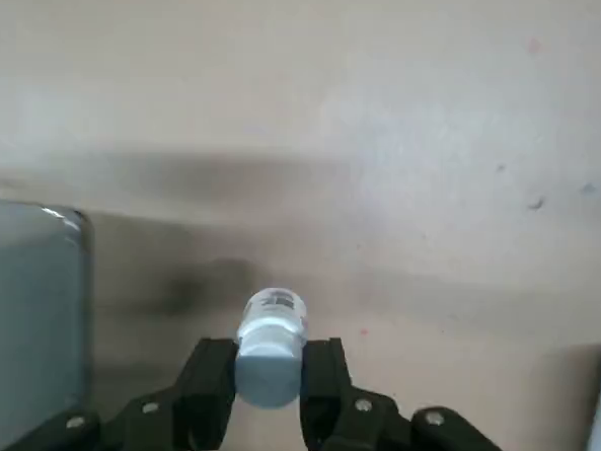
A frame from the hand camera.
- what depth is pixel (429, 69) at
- around 0.24 meters
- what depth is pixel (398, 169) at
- around 0.25 meters
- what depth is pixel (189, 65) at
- around 0.24 meters
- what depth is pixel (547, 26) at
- around 0.24 meters
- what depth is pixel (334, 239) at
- around 0.26 meters
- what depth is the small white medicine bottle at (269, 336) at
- around 0.13 meters
